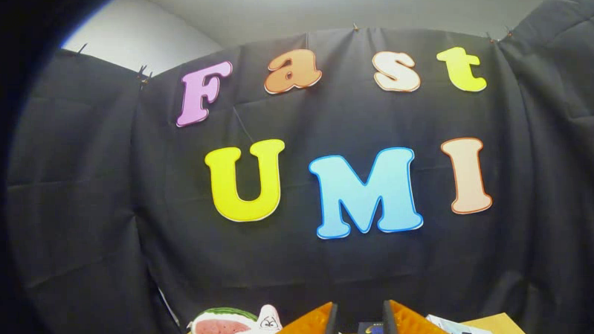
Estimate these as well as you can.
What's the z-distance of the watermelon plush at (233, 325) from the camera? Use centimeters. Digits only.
60.2

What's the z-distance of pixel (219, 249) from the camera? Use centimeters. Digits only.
90.2

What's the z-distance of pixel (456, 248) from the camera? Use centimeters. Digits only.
67.1

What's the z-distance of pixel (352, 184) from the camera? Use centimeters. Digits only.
81.0

